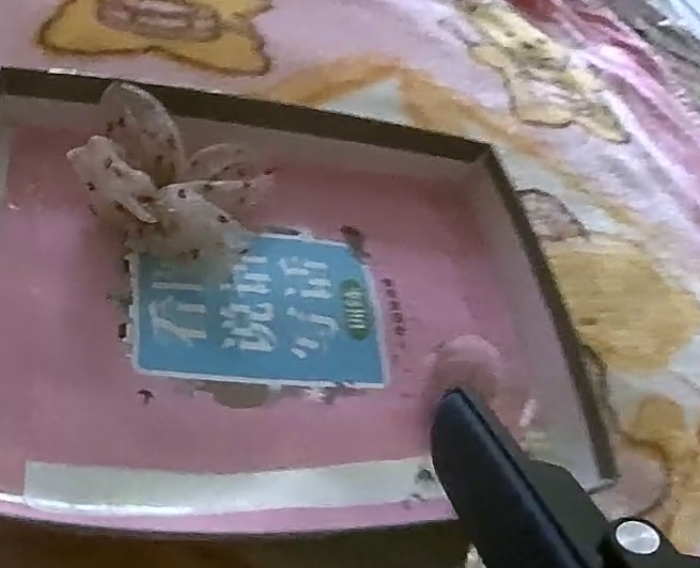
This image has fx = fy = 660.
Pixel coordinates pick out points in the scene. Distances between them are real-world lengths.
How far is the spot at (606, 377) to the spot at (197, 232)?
around 26.8 cm
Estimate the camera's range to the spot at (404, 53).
around 51.5 cm
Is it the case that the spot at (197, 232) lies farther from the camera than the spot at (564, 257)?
no
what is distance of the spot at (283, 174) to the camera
around 36.6 cm
